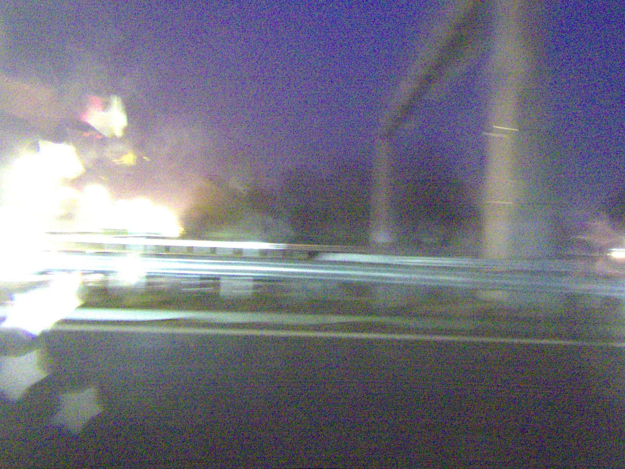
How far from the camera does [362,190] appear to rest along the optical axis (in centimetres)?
3540

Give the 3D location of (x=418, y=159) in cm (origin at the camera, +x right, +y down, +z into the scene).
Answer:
(800, -544, 2916)

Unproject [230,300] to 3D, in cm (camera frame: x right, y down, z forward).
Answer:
(-143, 110, 671)

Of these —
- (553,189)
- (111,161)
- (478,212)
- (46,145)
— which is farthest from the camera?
(478,212)

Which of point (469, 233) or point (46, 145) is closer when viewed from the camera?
point (46, 145)

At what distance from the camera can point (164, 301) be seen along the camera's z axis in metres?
6.26

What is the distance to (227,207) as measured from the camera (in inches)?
1248

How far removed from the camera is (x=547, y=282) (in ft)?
20.9

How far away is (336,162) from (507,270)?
31.2 metres

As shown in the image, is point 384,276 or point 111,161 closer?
point 384,276

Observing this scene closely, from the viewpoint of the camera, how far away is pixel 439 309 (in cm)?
619

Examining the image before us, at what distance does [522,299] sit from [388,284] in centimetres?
251

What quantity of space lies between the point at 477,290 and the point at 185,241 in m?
17.2

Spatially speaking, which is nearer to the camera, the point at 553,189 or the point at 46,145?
the point at 553,189

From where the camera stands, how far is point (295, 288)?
24.6 feet

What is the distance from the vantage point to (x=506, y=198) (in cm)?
688

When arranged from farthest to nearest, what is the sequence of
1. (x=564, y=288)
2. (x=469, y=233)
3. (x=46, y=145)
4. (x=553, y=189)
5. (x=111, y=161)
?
(x=469, y=233) > (x=111, y=161) > (x=46, y=145) > (x=553, y=189) > (x=564, y=288)

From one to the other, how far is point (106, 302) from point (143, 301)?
22.0 inches

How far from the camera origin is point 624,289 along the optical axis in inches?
246

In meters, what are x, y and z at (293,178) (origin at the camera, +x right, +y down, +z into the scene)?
(-2.90, -8.09, 57.87)

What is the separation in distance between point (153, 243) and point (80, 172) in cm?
838

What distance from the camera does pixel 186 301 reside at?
21.0ft

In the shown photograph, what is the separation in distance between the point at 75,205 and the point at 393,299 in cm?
2463
